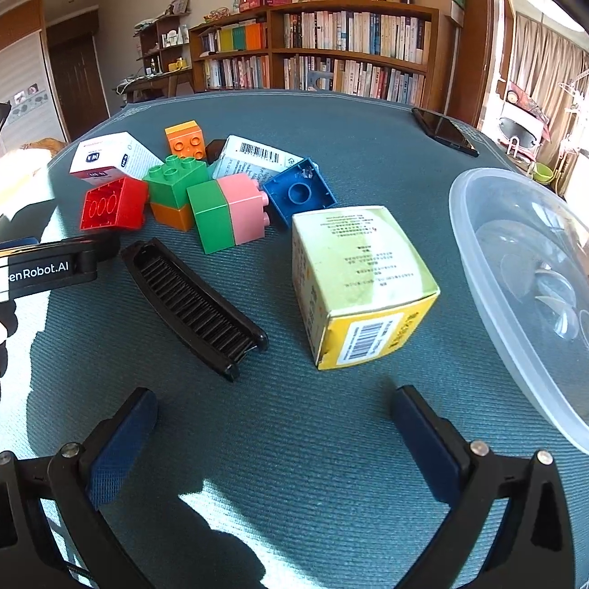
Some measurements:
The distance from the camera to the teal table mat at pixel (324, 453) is 3.8 in.
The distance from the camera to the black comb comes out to 4.9 in.
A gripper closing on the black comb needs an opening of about 1.1 in.
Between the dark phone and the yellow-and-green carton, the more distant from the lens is the dark phone.
